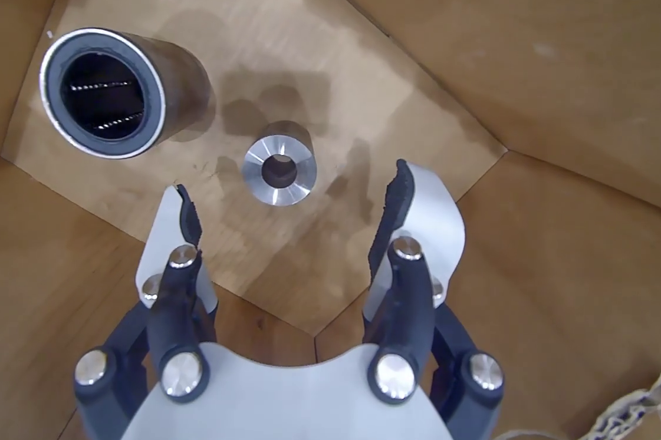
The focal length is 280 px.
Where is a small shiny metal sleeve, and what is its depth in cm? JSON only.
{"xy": [280, 164], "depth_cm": 14.7}
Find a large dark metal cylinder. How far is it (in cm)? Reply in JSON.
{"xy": [109, 94], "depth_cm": 13.3}
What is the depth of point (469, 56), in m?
0.12
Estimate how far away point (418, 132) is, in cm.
18.4
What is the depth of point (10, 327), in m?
0.12
